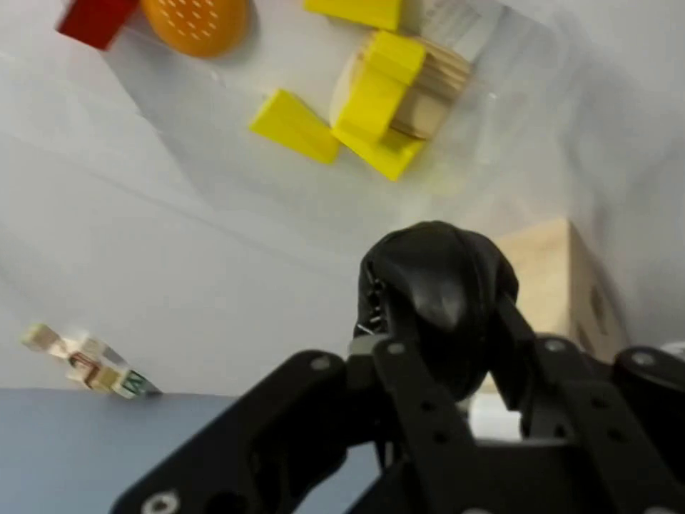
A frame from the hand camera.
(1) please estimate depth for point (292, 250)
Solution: I'd estimate 517 millimetres.
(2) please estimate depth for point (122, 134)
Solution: I'd estimate 463 millimetres.
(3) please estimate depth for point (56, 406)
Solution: I'd estimate 976 millimetres.
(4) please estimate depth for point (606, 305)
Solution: I'd estimate 425 millimetres.
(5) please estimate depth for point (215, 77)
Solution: I'd estimate 392 millimetres.
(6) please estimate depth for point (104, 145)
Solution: I'd estimate 480 millimetres.
